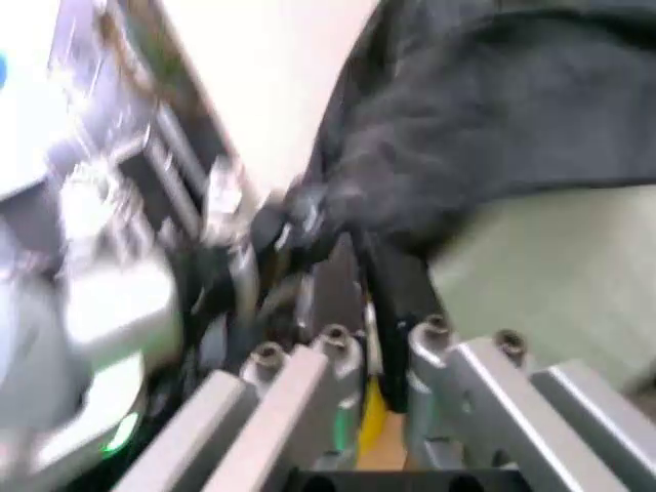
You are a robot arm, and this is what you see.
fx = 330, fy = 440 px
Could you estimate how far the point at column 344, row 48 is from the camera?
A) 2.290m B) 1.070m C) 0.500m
C)
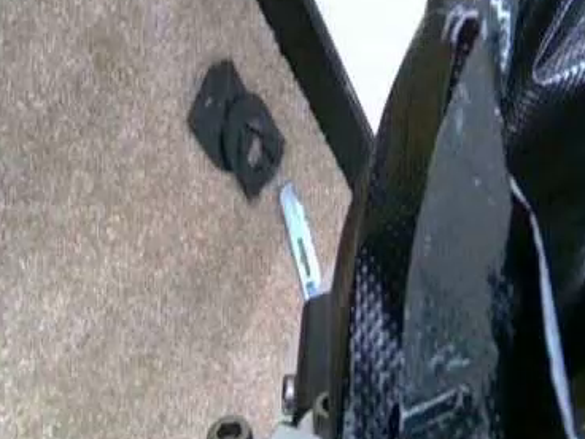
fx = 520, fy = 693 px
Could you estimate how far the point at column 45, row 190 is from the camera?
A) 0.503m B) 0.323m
B)
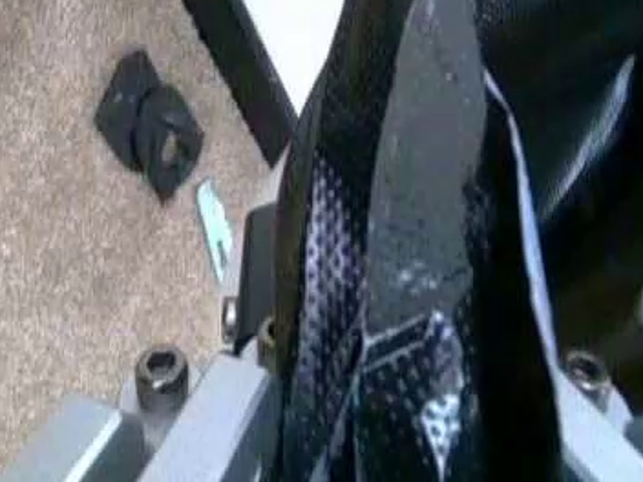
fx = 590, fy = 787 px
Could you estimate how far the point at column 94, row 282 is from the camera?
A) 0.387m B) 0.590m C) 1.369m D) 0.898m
A)
